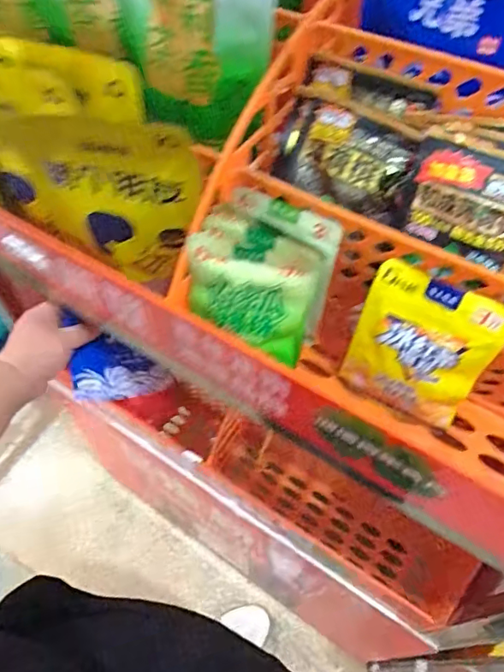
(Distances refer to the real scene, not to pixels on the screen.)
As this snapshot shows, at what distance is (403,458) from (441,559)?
420 mm

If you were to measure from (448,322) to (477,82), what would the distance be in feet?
0.543

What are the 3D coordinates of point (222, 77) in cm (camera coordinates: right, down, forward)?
(-2.2, -19.3, 36.4)

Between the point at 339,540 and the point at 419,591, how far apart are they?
0.118 metres

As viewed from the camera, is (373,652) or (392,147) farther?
(373,652)

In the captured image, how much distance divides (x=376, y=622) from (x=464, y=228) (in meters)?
1.074

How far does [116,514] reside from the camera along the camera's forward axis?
1.343 metres

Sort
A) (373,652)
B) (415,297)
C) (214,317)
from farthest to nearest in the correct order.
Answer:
(373,652), (214,317), (415,297)

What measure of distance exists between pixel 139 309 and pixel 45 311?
7.46 inches

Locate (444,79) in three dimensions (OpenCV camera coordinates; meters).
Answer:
(0.136, -0.182, 0.352)

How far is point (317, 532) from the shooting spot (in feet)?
2.375

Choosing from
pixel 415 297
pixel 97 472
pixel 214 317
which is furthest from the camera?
pixel 97 472

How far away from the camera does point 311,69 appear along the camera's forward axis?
1.265 feet

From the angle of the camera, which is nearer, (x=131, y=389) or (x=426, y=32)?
(x=426, y=32)

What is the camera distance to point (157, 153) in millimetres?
332

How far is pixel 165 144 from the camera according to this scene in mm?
321

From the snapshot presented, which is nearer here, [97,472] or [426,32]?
[426,32]

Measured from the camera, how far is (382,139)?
1.189ft

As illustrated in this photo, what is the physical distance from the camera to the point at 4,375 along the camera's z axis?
1.636ft

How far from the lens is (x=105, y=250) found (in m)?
0.414

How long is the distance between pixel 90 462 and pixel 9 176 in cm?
108.2

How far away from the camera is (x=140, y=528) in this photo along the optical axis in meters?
1.321

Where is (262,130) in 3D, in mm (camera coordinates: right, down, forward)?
(8, -160, 384)
